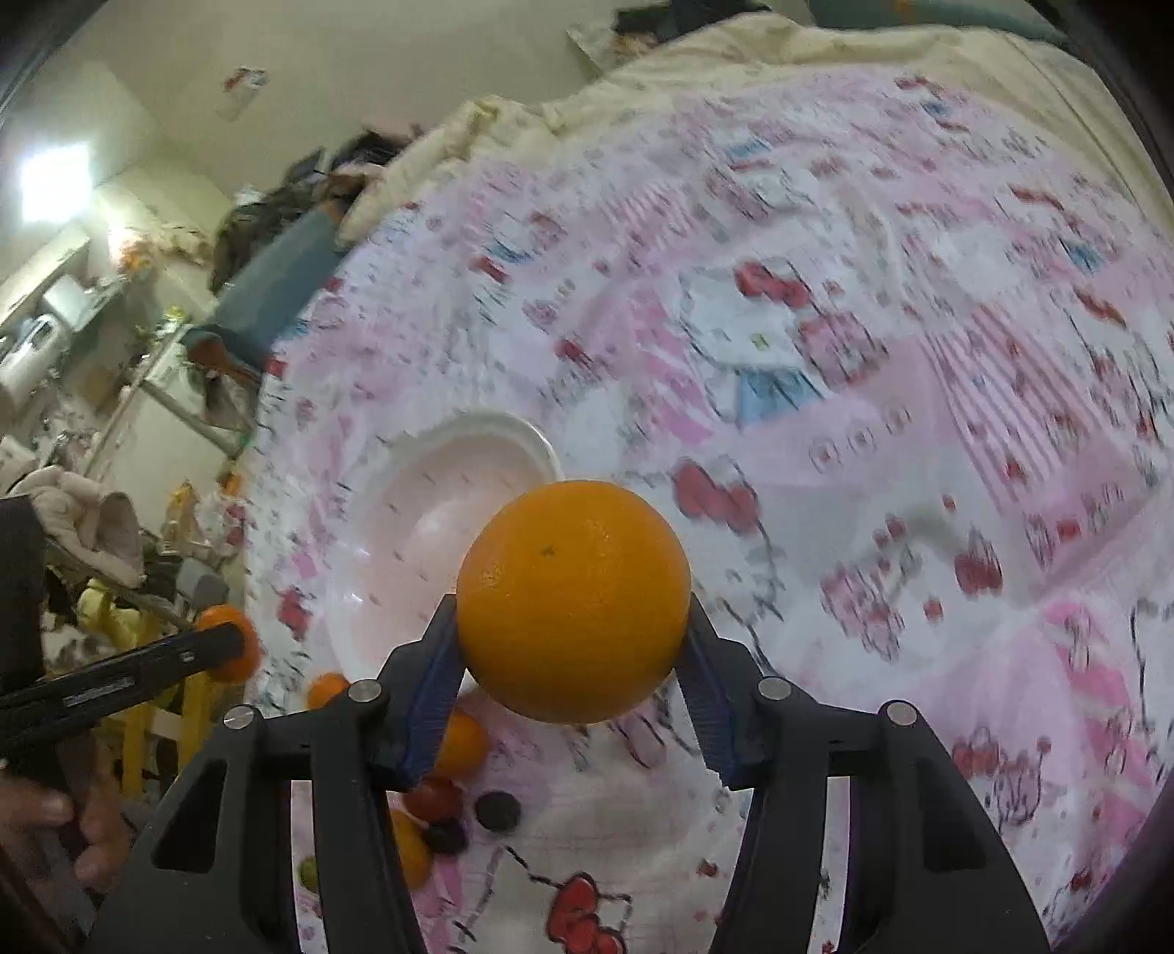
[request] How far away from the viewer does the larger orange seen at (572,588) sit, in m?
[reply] Its depth is about 0.090 m.
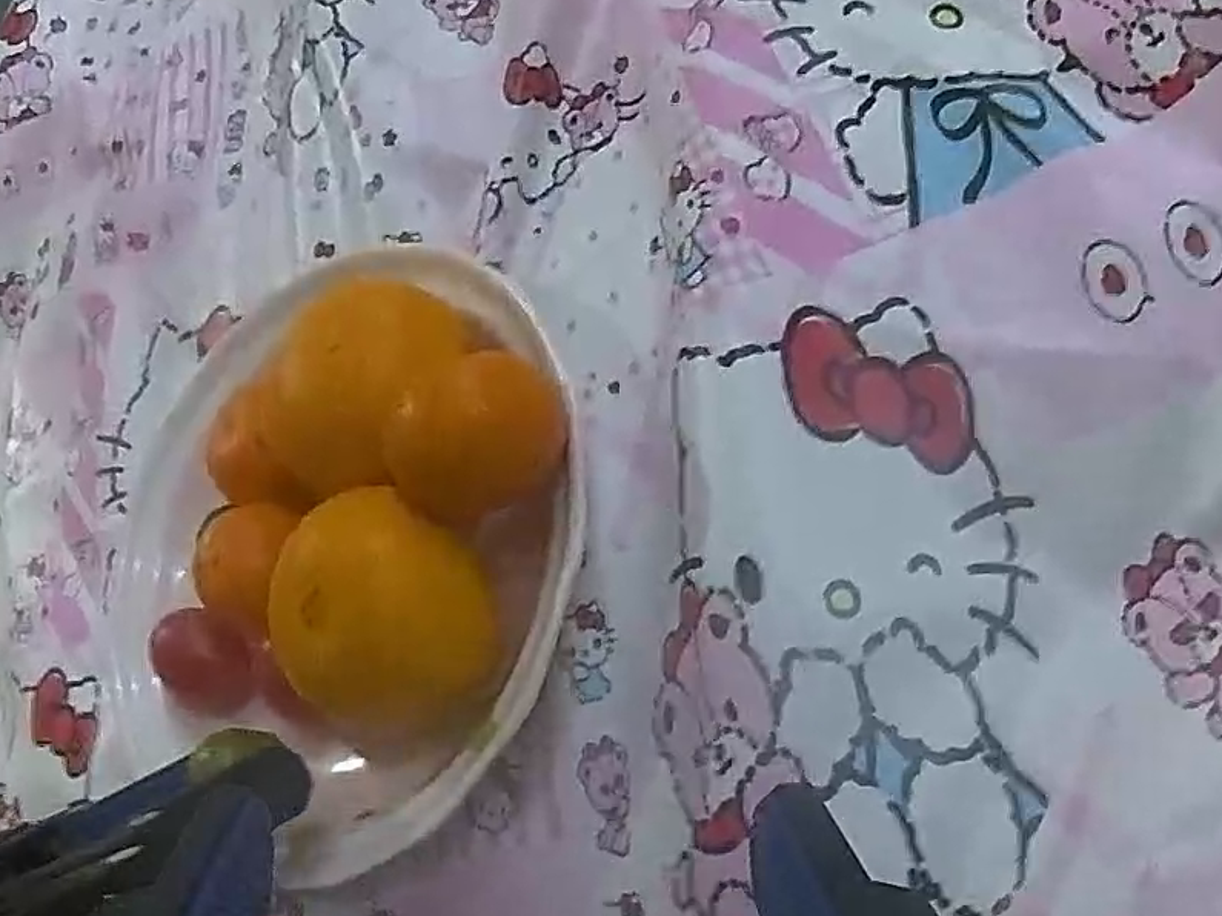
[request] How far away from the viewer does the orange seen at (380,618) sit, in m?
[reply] Its depth is about 0.219 m.
